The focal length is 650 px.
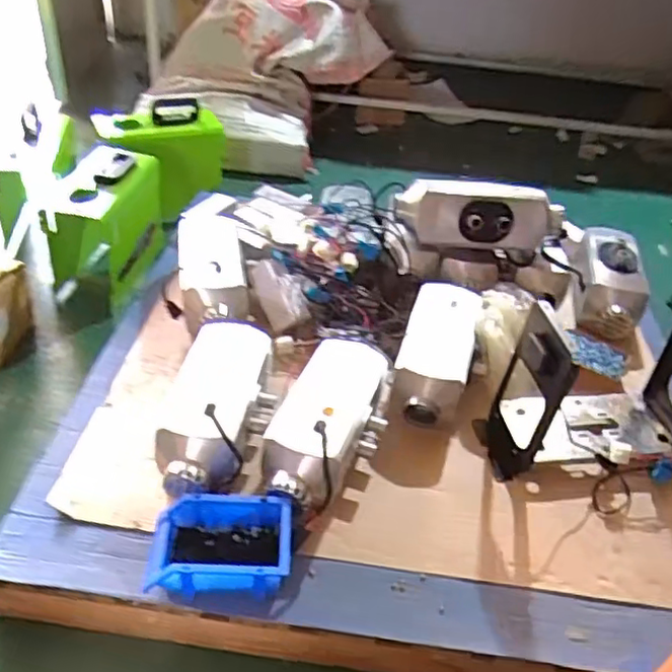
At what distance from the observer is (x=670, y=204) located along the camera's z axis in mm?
2078

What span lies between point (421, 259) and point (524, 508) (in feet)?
1.76

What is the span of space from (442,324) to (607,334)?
1.343ft

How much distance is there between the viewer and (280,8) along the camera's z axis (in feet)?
5.59

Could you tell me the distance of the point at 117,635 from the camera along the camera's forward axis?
898 mm

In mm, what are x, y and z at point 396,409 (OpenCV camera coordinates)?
(103, 126, 1101)

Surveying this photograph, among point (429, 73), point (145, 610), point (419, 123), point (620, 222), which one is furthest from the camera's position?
point (429, 73)

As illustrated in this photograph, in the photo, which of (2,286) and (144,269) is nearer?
(2,286)

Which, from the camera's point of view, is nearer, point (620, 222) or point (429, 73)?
point (620, 222)

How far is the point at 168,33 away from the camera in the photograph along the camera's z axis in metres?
2.01

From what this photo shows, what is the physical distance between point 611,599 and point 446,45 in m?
2.10

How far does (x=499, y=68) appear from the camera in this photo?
2.50 meters

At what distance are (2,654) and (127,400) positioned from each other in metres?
0.39

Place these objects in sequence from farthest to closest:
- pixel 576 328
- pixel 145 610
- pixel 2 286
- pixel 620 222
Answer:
pixel 620 222, pixel 576 328, pixel 2 286, pixel 145 610

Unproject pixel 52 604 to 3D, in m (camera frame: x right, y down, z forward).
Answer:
(-0.375, 0.355, 0.853)

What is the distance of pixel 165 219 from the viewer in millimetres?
1593

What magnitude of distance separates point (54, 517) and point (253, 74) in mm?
1325

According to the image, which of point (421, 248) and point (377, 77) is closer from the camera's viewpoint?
point (421, 248)

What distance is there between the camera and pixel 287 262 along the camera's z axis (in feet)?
4.05

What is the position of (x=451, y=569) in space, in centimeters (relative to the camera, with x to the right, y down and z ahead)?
(16.2, 32.6, 90.6)

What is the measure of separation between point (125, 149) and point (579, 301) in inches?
40.59

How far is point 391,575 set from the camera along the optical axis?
892 mm

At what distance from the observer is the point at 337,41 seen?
1.78 metres
